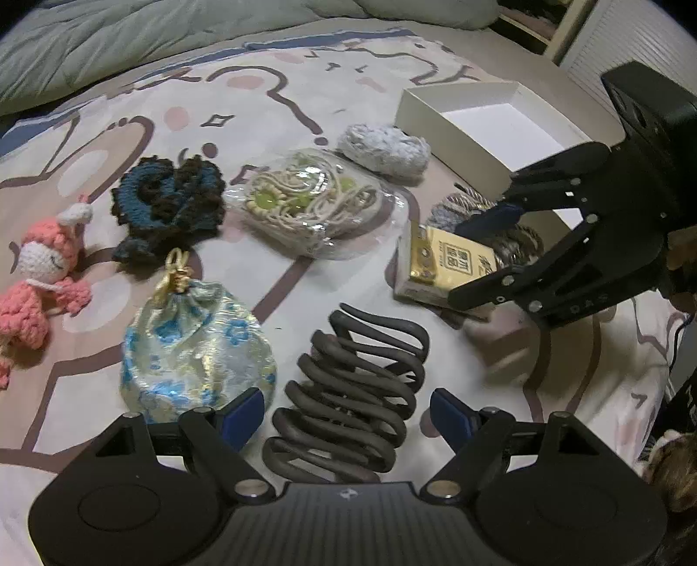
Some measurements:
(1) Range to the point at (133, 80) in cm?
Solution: 30.4 cm
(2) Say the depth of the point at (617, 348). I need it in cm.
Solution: 24.9 cm
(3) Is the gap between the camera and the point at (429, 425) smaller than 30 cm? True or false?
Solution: True
